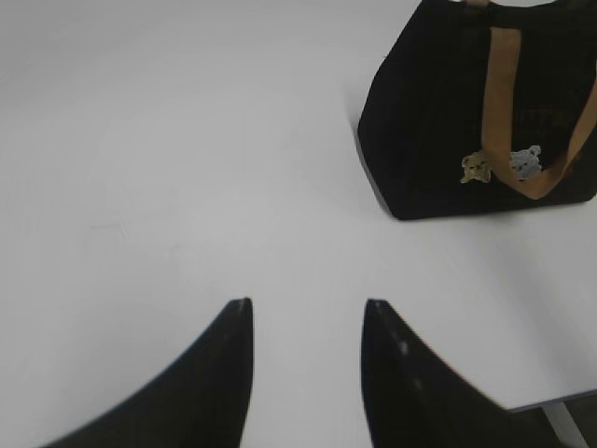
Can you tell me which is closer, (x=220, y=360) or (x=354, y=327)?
(x=220, y=360)

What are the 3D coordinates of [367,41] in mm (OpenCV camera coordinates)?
(97, -251, 680)

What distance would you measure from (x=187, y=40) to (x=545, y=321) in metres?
0.559

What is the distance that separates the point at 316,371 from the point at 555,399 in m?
0.178

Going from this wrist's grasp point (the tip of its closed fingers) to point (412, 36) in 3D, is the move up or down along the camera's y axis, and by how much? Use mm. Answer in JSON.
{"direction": "up", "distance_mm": 174}

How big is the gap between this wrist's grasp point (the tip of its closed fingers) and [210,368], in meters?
0.042

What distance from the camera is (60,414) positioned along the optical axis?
1.020ft

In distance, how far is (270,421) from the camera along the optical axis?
1.036ft

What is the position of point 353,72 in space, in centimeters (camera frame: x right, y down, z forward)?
(7.0, -18.8, 62.2)

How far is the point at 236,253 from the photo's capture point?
16.18 inches

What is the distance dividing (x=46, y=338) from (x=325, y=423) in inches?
8.50

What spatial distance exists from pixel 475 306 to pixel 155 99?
0.421 meters

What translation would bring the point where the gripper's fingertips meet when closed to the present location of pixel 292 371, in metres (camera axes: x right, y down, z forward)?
(-0.009, 0.087, 0.221)

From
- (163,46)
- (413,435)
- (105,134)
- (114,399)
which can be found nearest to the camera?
(413,435)

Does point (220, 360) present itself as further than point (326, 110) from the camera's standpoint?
No

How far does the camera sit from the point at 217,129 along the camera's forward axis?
1.720 ft

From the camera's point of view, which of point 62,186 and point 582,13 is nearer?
point 582,13

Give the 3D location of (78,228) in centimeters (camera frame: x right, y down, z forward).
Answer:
(-20.2, 1.5, 41.8)

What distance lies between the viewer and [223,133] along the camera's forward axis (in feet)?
1.706

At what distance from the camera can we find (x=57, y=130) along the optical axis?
504mm

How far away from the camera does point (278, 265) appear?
1.327 ft

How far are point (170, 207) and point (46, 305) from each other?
0.133 meters

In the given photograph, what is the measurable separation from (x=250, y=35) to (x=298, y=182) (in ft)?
0.998

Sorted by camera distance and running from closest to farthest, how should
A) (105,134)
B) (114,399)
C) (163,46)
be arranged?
(114,399) < (105,134) < (163,46)

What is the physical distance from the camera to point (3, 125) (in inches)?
19.83

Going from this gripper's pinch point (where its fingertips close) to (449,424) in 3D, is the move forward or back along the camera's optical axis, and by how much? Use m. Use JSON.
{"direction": "back", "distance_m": 0.053}

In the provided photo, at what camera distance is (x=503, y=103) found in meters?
0.360
